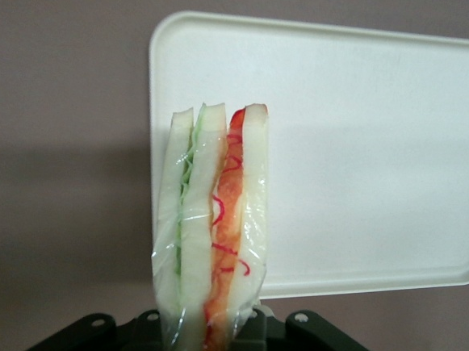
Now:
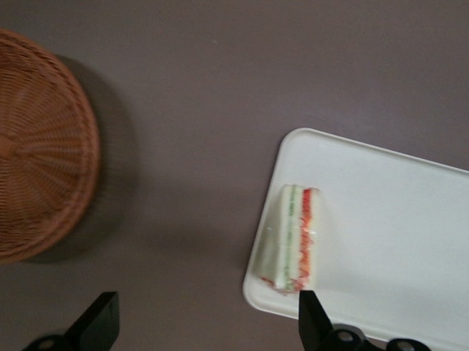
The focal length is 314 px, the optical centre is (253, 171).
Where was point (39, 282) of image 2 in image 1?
out of view
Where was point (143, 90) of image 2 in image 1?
out of view
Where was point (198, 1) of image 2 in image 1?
out of view
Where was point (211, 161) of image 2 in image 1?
[42, 104]
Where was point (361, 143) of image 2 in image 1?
[277, 22]
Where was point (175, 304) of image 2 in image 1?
[59, 333]
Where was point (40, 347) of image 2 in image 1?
on the gripper
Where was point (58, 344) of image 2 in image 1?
on the gripper
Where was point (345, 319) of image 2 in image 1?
[306, 280]
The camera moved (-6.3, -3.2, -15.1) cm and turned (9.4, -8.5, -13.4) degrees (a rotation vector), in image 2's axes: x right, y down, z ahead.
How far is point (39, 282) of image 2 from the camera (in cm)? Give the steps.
Same point in image 1: out of view, so can't triangulate
Depth ~ 44.2 cm
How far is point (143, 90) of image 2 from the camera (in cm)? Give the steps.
Same point in image 1: out of view, so can't triangulate
Depth ~ 43.5 cm
